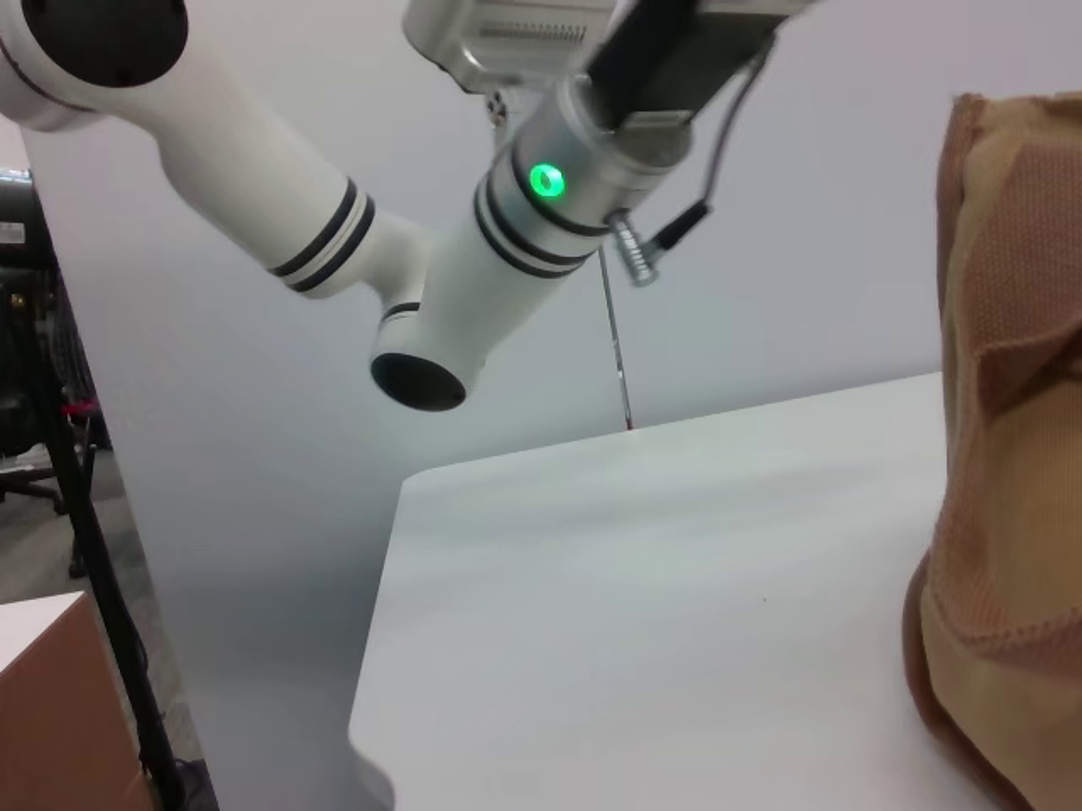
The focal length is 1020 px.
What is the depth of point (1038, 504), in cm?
33.7
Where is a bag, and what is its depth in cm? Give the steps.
Position in the image: (1008, 473)
Opposite edges: (993, 100), (993, 767)
Size in pixels = 767 − 100 = 667 px
True size ≈ 24.3 cm
Distance = focal length × true size ÷ size in pixels = 1020 × 24.3 ÷ 667 = 37.2 cm
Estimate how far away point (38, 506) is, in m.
3.56
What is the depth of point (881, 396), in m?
0.83
